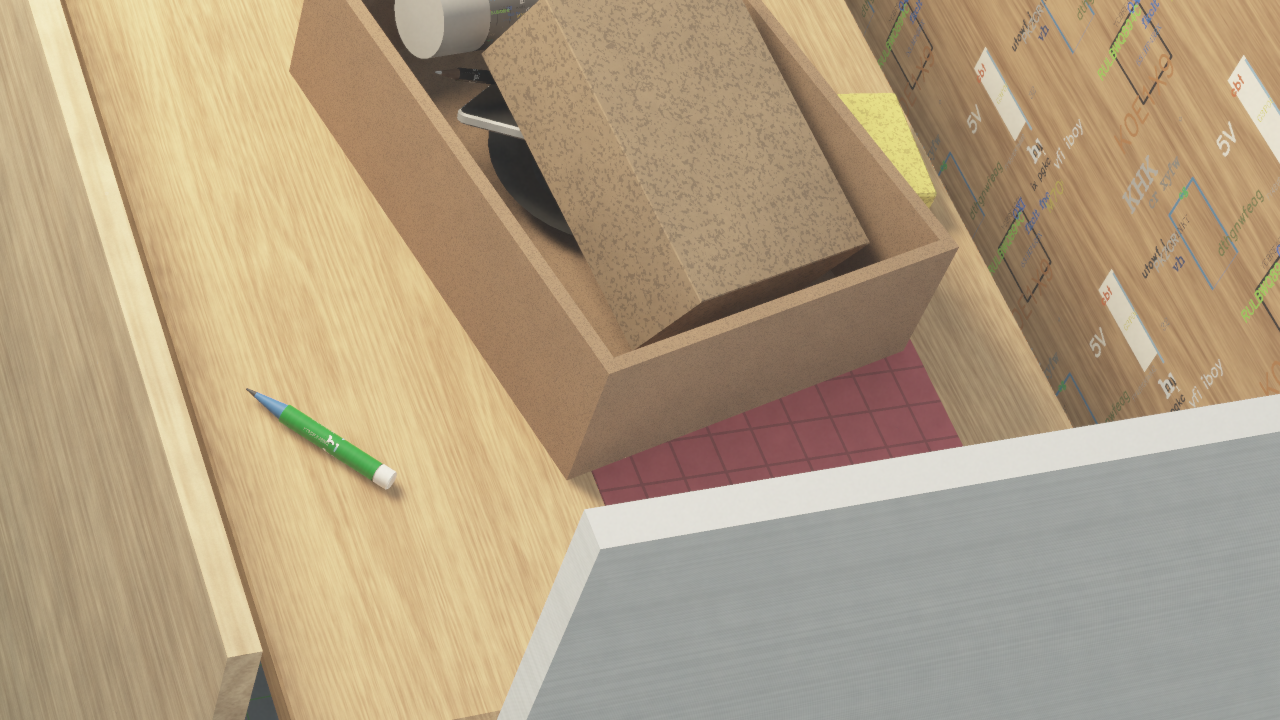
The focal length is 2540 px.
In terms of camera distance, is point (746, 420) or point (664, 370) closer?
point (664, 370)

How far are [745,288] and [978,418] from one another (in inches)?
8.98

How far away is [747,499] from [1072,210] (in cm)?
142.6

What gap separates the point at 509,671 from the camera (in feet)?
5.310

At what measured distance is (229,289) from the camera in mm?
1750

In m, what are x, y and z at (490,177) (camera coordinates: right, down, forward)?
(-0.110, -0.134, 1.870)

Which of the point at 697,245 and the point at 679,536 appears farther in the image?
the point at 697,245

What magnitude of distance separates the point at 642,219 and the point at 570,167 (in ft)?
0.238

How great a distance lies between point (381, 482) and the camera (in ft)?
5.487

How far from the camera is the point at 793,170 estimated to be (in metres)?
1.803

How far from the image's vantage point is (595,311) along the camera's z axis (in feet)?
5.960

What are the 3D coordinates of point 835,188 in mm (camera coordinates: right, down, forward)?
(140, -123, 1821)

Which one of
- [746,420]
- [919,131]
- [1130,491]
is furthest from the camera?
[919,131]

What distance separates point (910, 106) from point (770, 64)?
880 millimetres

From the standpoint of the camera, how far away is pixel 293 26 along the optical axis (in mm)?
1919

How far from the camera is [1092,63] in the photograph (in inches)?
93.67

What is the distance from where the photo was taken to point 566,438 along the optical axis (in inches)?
67.09
